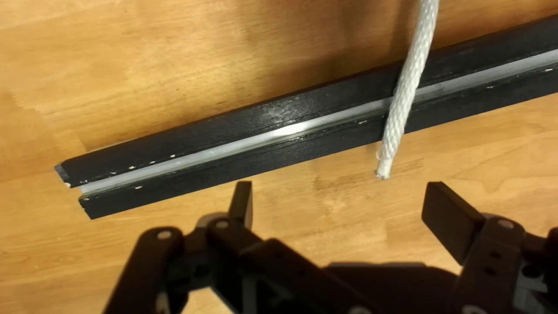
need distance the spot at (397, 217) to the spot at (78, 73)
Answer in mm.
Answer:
I'd say 411 mm.
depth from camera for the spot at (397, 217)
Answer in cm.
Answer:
Maybe 42.2 cm.
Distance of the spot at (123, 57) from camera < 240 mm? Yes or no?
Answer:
no
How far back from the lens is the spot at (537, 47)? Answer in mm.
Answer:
About 281 mm.
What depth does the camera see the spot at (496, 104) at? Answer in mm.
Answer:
The camera is 302 mm from the spot at (496, 104).
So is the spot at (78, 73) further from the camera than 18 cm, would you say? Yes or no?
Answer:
yes
